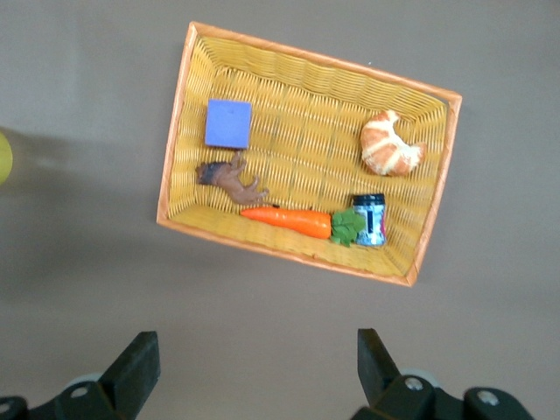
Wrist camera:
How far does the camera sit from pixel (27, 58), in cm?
51.7
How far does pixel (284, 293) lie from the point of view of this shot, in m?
0.564
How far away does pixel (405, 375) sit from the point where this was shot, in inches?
4.4
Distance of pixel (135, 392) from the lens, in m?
0.124
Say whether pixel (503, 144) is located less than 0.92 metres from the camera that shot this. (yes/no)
yes
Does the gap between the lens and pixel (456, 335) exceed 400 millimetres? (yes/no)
yes
